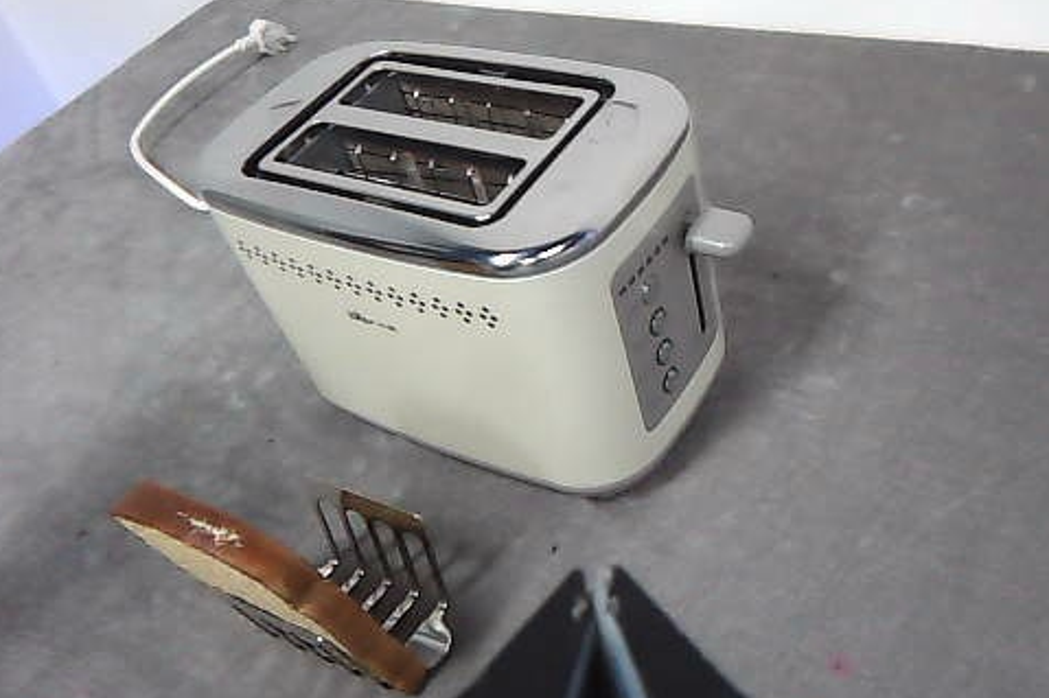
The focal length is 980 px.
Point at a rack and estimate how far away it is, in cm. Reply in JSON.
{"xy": [373, 585], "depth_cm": 52.6}
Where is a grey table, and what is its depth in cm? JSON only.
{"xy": [1017, 429], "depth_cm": 51.3}
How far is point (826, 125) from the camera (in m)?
0.72
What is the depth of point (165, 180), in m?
0.84
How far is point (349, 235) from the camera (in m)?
0.45
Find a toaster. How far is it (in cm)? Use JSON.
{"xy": [482, 274], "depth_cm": 41.5}
